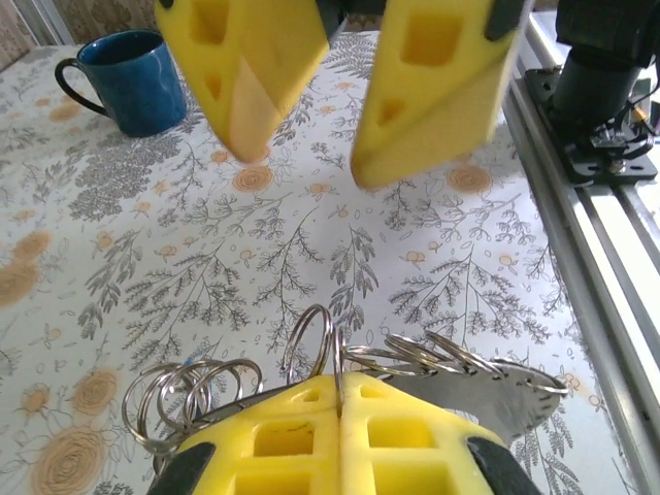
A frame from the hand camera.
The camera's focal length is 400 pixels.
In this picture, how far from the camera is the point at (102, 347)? Roughly 27.9 cm.
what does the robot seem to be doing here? Handling metal rings
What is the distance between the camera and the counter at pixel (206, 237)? Its depth is about 34.1 cm.
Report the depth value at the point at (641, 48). Somewhere near 31.0 cm.
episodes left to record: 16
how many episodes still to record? 16 episodes
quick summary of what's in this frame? Yellow gripper fingers at the top and bottom of the view, with metal rings and a flat metal piece at the lower ones, over a floral-patterned surface with a mug at the upper left.
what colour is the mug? The mug is dark blue.
